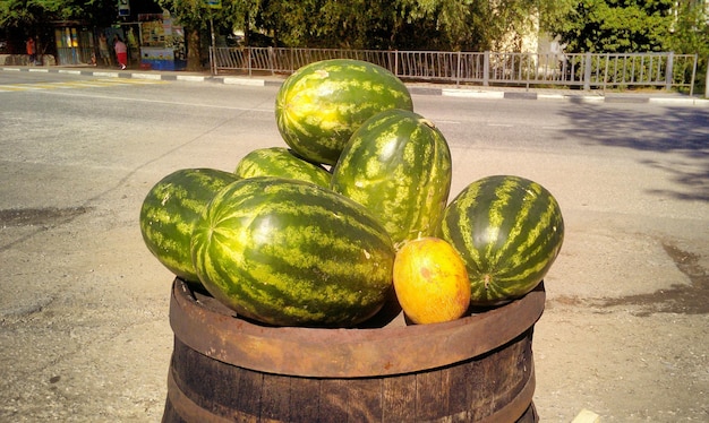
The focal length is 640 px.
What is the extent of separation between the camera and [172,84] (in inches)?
855

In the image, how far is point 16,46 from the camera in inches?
1593

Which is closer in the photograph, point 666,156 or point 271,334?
point 271,334

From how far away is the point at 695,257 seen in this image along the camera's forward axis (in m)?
5.56

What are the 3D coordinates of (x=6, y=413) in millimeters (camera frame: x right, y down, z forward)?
(-1888, 1096, 3475)

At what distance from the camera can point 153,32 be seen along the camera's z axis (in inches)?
1164

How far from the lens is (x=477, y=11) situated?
21.7 metres

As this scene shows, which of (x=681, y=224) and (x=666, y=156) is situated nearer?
(x=681, y=224)

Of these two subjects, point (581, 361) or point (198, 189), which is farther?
point (581, 361)

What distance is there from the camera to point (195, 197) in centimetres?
231

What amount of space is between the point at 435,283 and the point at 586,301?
3.31 meters

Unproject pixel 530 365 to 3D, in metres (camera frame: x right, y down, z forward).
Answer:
(0.59, 0.52, 2.16)

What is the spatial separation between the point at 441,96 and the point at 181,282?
1670cm

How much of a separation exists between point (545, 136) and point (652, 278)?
6.14 m

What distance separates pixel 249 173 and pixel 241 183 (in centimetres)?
69

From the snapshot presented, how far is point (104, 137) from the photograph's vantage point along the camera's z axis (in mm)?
11117

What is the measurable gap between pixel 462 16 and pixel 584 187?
14.2 m

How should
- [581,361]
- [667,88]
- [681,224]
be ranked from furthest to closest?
[667,88] → [681,224] → [581,361]

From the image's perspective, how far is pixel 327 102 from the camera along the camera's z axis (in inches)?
108

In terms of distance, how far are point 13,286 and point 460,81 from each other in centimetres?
1823

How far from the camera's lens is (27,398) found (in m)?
3.62

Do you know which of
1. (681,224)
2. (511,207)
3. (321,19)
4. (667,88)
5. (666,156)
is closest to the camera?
(511,207)

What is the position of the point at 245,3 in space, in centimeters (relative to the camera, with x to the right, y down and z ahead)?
(-405, -771, 2377)
